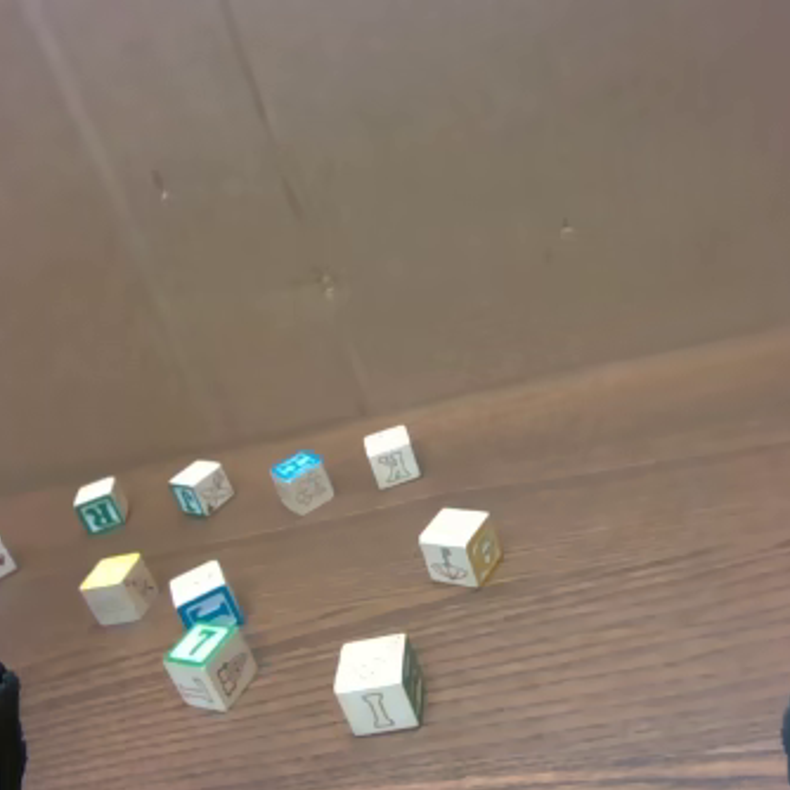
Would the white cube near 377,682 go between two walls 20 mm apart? no
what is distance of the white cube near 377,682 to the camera ~326 mm
